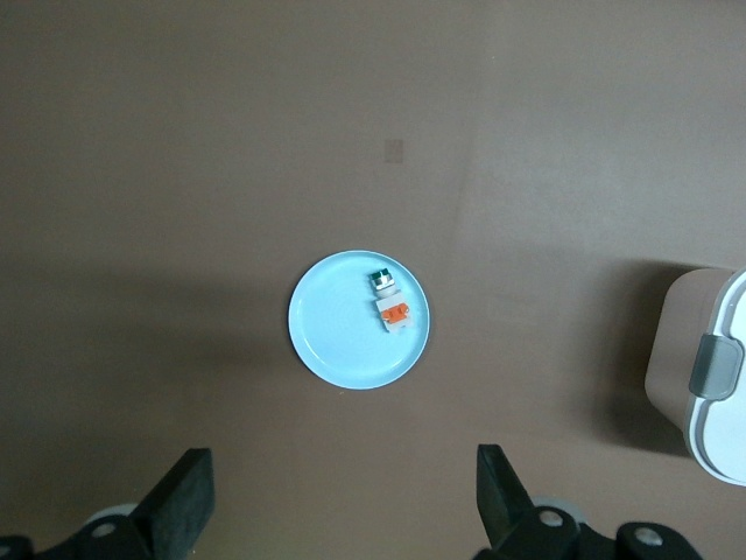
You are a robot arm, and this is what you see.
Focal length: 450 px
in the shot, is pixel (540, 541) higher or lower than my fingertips lower
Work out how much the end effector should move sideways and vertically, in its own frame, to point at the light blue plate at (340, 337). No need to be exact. 4 centimetres to the left, 5 centimetres down
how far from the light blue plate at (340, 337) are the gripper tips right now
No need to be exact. 44 centimetres
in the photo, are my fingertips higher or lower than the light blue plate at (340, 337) lower
